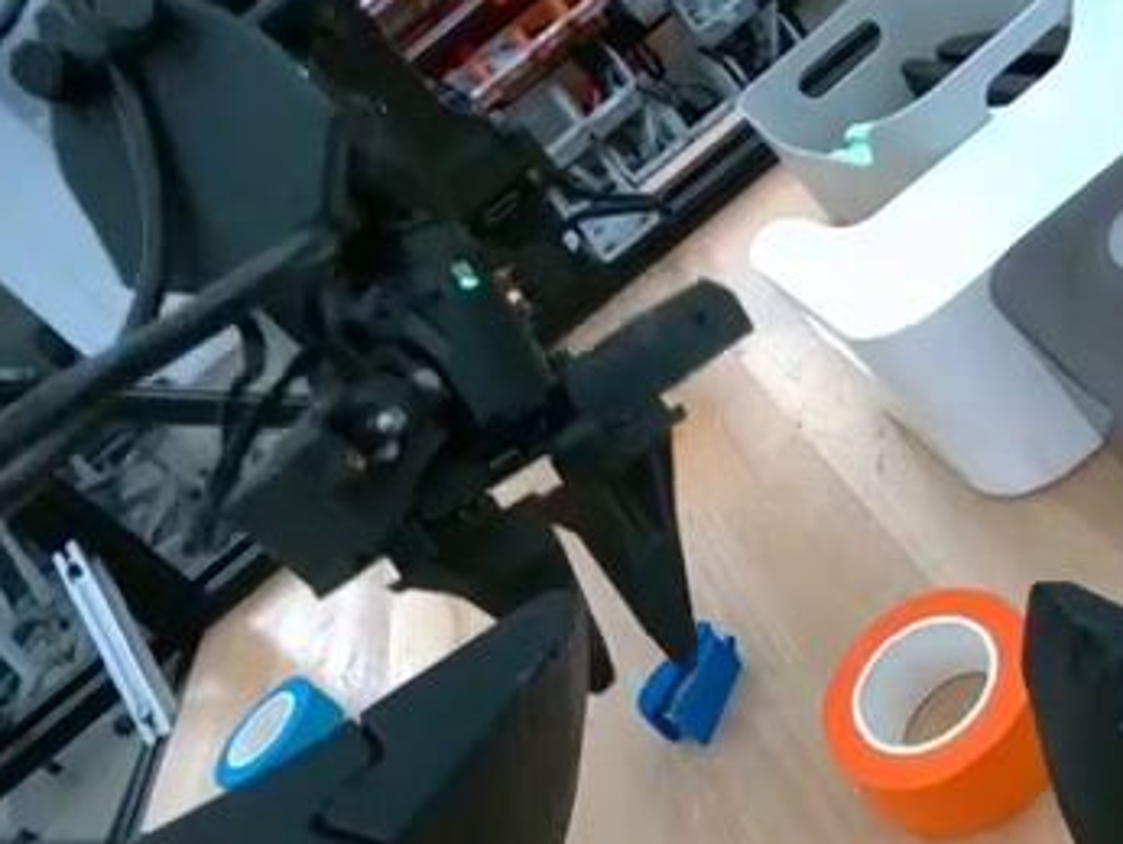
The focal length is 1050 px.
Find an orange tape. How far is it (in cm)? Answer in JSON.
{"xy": [946, 783], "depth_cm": 25.4}
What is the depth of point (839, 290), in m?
0.34
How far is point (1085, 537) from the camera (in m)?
0.31
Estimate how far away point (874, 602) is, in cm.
34.8
